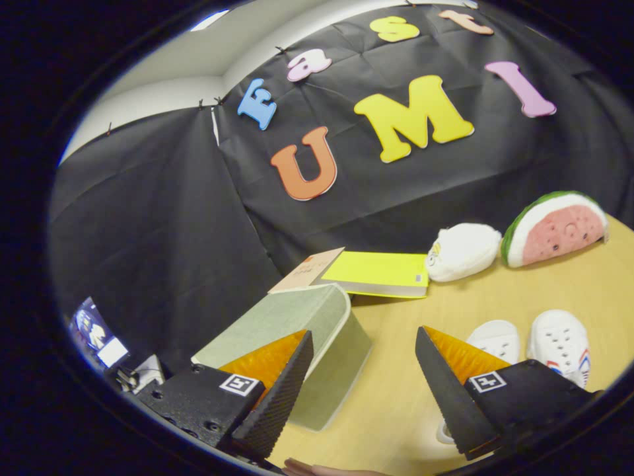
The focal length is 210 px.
Query: Let me know the depth of point column 527, row 217.
Result: approx. 0.260 metres
Query: Say the depth of point column 337, row 380.
Result: approx. 0.244 metres
Query: Depth reading at point column 396, row 96?
Result: approx. 0.530 metres
Query: point column 518, row 344 or point column 479, row 260 nearer to camera
Result: point column 518, row 344
Query: How far is point column 194, row 266 from point column 518, row 344?
Result: approx. 1.103 metres
Query: Report the point-to-point distance between point column 396, row 96 and point column 527, row 217.
Result: approx. 0.601 metres
